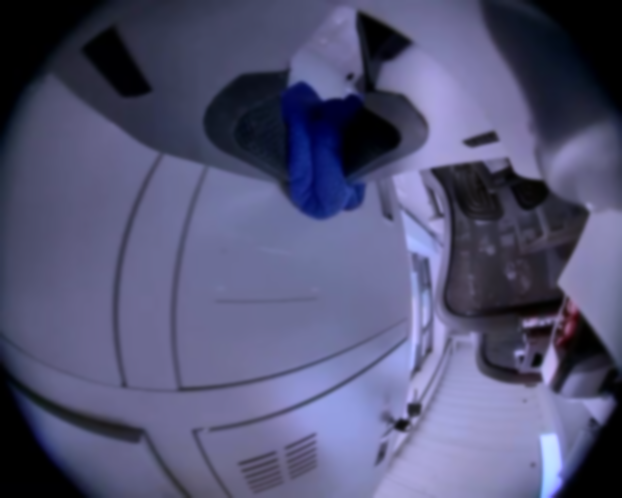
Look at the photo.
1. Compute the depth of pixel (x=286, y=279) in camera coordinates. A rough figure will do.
The depth is 9 cm.
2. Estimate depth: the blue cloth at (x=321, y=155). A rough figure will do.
7 cm.
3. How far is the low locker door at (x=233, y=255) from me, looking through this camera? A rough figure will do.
Roughly 7 cm from the viewpoint.
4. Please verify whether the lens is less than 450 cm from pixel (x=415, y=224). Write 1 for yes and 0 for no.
1
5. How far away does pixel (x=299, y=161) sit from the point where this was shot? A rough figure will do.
About 7 cm.
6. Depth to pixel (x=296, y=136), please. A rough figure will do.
Pixel (x=296, y=136) sits about 6 cm away.
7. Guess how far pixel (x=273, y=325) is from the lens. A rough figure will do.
I'd estimate 8 cm.
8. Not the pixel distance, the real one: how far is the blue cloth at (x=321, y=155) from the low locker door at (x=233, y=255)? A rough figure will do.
~7 cm
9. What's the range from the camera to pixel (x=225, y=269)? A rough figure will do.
Looks like 7 cm.
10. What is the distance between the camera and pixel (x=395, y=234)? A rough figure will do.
Pixel (x=395, y=234) sits about 21 cm away.
